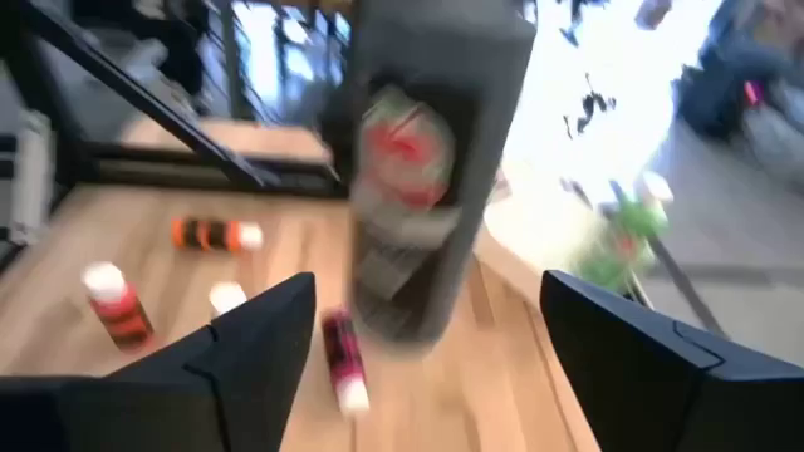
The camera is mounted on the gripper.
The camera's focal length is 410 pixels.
Checking alignment with the white cap located at (104, 281): does the arm go left or right? Return JSON.

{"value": "left"}

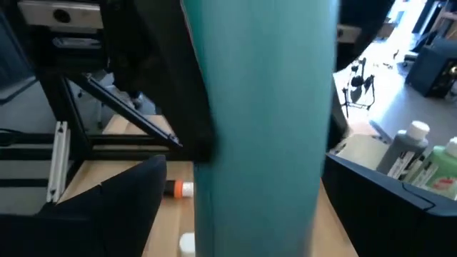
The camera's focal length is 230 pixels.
Checking alignment with the green bottle: does the arm go left or right? Return JSON.

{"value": "right"}

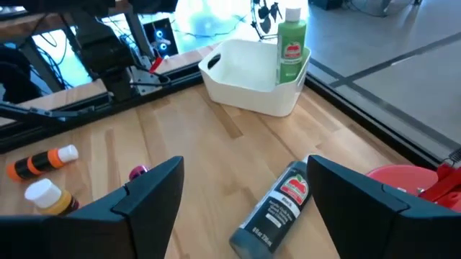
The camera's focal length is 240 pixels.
Checking alignment with the green bottle: does the arm go left or right? Return JSON.

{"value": "right"}

